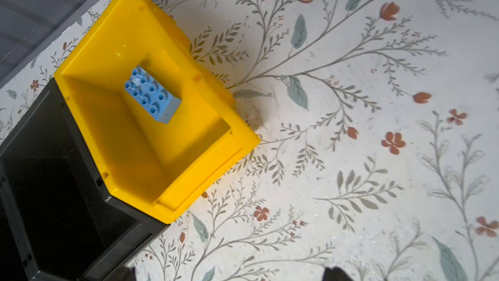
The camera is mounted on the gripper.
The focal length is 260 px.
- check: width of the blue lego located at (145,89) < 7.1 cm? Reply YES or NO.
- YES
- Depth of the blue lego located at (145,89) from the viewer?
- 29.5 cm
- Distance of the yellow bin located at (158,161) from the lens?
- 29.6 cm
